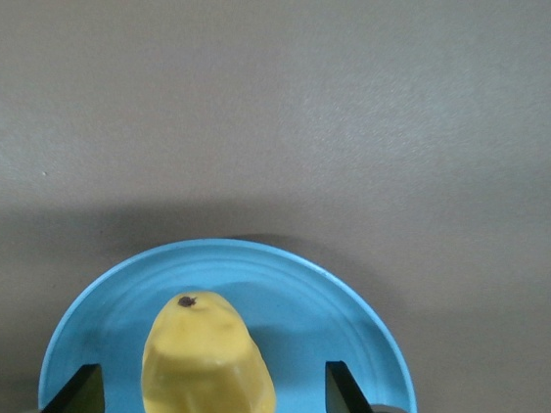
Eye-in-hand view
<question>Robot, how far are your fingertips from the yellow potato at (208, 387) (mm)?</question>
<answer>6 mm</answer>
